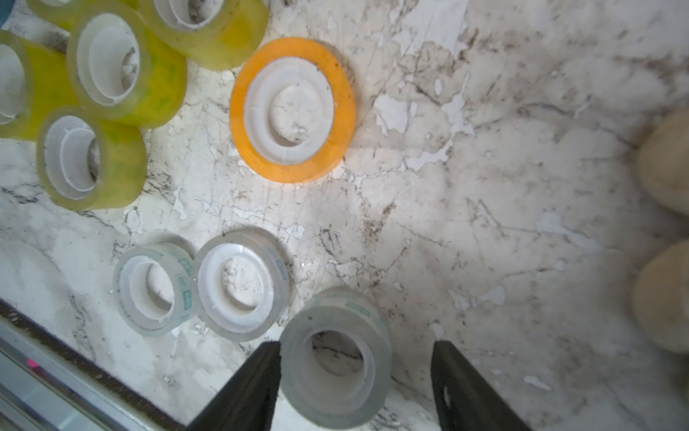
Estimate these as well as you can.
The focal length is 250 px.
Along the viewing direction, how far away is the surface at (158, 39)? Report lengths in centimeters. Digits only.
10.9

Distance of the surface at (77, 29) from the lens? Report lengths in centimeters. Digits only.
11.2

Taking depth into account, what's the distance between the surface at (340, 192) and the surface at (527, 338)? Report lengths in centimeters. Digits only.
9.1

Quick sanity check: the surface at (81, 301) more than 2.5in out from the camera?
yes

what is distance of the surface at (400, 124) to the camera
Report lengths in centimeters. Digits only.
10.0

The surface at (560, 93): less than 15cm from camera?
yes

